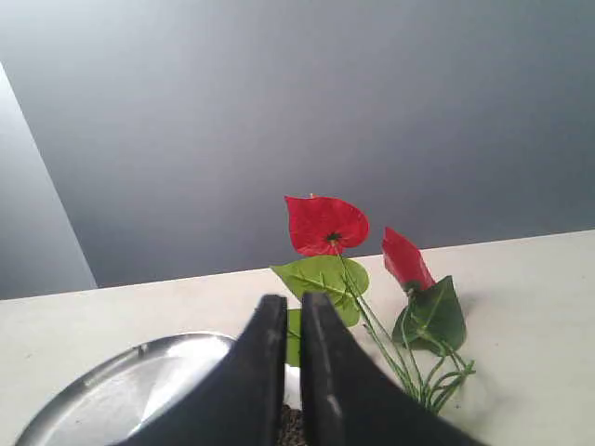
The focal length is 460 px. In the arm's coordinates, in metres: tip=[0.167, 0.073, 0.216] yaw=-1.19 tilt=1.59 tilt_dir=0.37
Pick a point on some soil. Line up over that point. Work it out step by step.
Soil: pixel (295, 426)
Where the gripper would land: below the image
Error right in the image ~ -0.048 m
Error up in the image ~ 0.156 m
Image right, in the arm's axes = (cos(yaw), sin(yaw)) = (cos(-1.19), sin(-1.19)) = (0.372, -0.928)
Image up, in the arm's axes = (-sin(yaw), cos(yaw)) = (0.928, 0.372)
Move = error right * image right + error up * image up = -0.048 * (0.372, -0.928) + 0.156 * (0.928, 0.372) = (0.127, 0.103) m
New position = tip + move = (0.167, 0.073) + (0.127, 0.103) = (0.294, 0.176) m
Distance to move = sqrt(0.127**2 + 0.103**2) = 0.164 m
Lined up already (within 0.02 m)? 0.164 >= 0.02, so no
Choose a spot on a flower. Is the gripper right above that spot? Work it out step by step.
Flower: pixel (326, 223)
Where the gripper would land: below the image
Error right in the image ~ 0.006 m
Error up in the image ~ 0.399 m
Image right, in the arm's axes = (cos(yaw), sin(yaw)) = (cos(-1.19), sin(-1.19)) = (0.372, -0.928)
Image up, in the arm's axes = (-sin(yaw), cos(yaw)) = (0.928, 0.372)
Move = error right * image right + error up * image up = 0.006 * (0.372, -0.928) + 0.399 * (0.928, 0.372) = (0.373, 0.143) m
New position = tip + move = (0.167, 0.073) + (0.373, 0.143) = (0.540, 0.216) m
Distance to move = sqrt(0.373**2 + 0.143**2) = 0.399 m
Lined up (within 0.02 m)? 0.399 >= 0.02, so no
